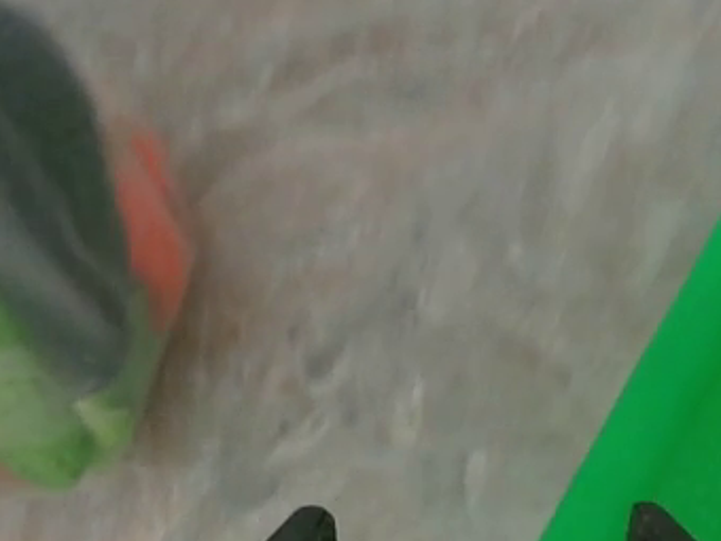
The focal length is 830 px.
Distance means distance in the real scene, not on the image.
> Let me check the distance from the spot at (198, 3) to the spot at (306, 22). Tell me briefly.
75 millimeters or so.
> Of the spot at (348, 319) and the spot at (198, 3), which lies nearer to the camera? Tell me briefly.
It's the spot at (348, 319).
> Is the spot at (306, 22) nearer to the camera than the spot at (643, 380), or the other way round? Tell me briefly.
The spot at (643, 380), I think.
> please estimate depth for the spot at (690, 410)
Tell me briefly.
Depth: 202 millimeters.
> Estimate depth: the spot at (628, 15). Tell me briefly.
Roughly 387 millimeters from the viewpoint.
> What distance separates the spot at (435, 58) from the camera? Tell me briefly.
Depth: 410 millimeters.
